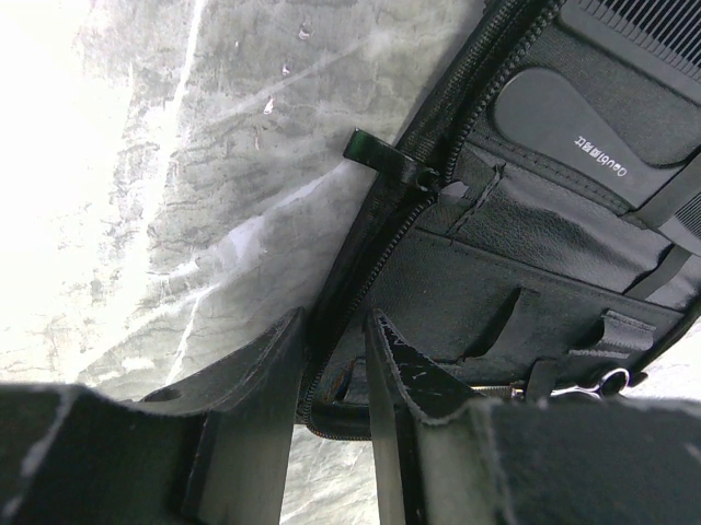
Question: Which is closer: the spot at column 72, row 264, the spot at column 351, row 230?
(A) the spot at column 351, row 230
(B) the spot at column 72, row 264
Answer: (B)

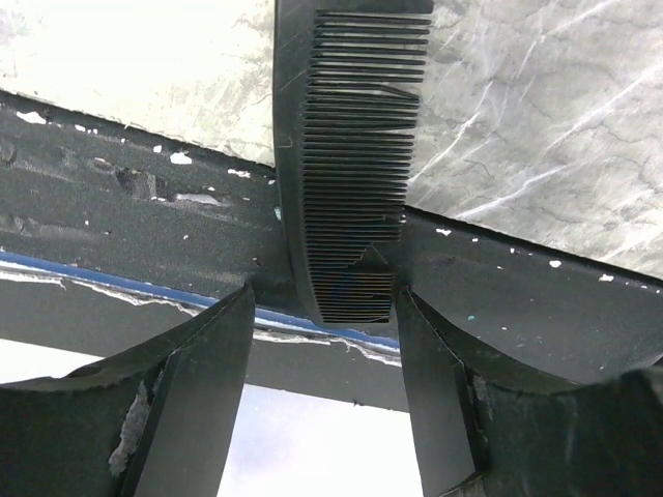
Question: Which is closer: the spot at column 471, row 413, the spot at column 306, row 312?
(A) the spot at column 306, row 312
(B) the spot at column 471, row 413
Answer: (B)

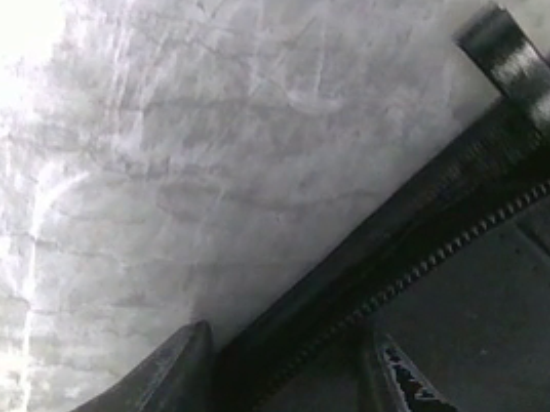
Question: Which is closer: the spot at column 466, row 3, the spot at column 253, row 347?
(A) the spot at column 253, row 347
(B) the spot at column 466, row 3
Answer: (B)

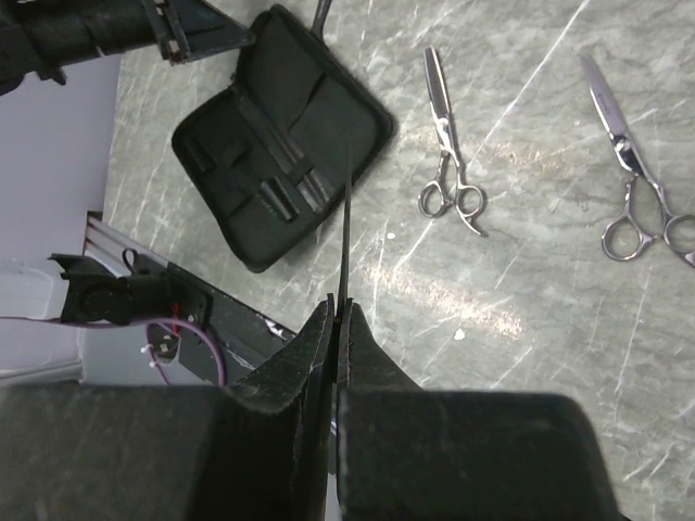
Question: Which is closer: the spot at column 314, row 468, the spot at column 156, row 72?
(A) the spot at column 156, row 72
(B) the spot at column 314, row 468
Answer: (B)

